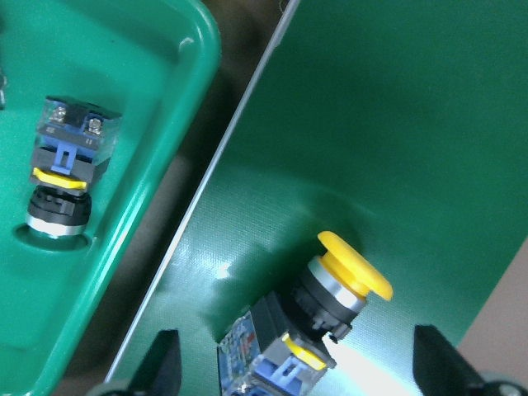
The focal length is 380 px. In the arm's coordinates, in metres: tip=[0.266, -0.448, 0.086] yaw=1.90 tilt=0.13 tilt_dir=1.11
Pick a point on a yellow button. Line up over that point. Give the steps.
Yellow button: pixel (333, 318)
Spot straight below the gripper: (294, 338)
Gap right in the picture ~ 0.016 m
Gap up in the picture ~ 0.009 m
Picture right, in the arm's axes = (cos(yaw), sin(yaw)) = (cos(1.90), sin(1.90)) = (-0.323, 0.946)
Picture up, in the arm's axes = (-sin(yaw), cos(yaw)) = (-0.946, -0.323)
Move = gap right * picture right + gap up * picture up = 0.016 * (-0.323, 0.946) + 0.009 * (-0.946, -0.323) = (-0.014, 0.012) m
New position = tip + move = (0.266, -0.448) + (-0.014, 0.012) = (0.252, -0.436) m
Length of the move = sqrt((-0.014)**2 + 0.012**2) = 0.018 m
Lined up before the move (within 0.02 m)? 0.018 < 0.02, so yes
